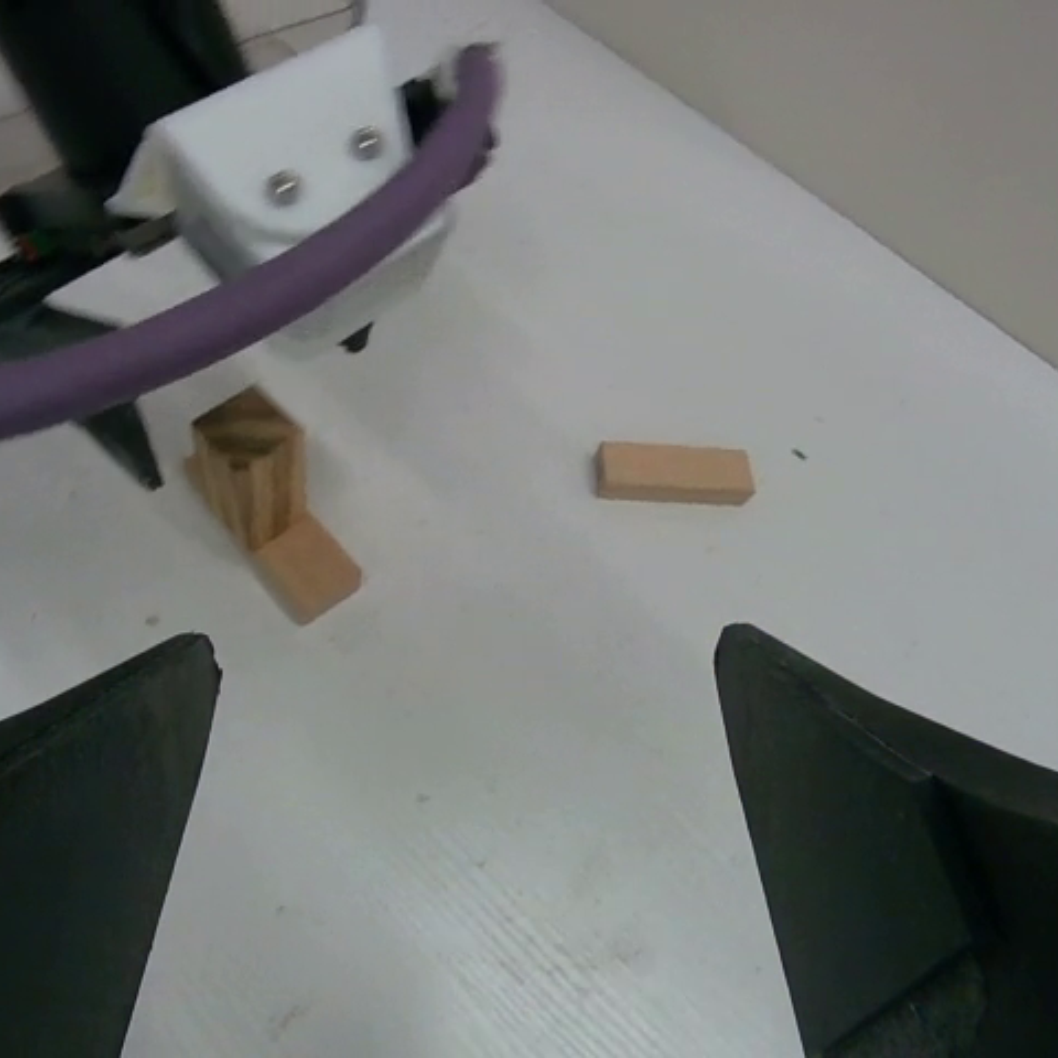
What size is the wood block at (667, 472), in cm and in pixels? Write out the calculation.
True span ≈ 7.6 cm
Endpoints: (597, 469), (751, 477)
Apparent span = √((751 − 597)² + (477 − 469)²) = 154 px
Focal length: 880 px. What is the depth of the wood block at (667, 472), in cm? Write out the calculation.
Distance from the camera = focal length × true span ÷ apparent span = 880 × 7.6 ÷ 154 = 43.4 cm
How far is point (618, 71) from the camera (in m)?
0.601
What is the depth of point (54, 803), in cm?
9.5
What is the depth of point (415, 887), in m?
0.315
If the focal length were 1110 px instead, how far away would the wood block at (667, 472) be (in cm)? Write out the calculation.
Distance from the camera = focal length × true span ÷ apparent span = 1110 × 7.6 ÷ 154 = 54.8 cm
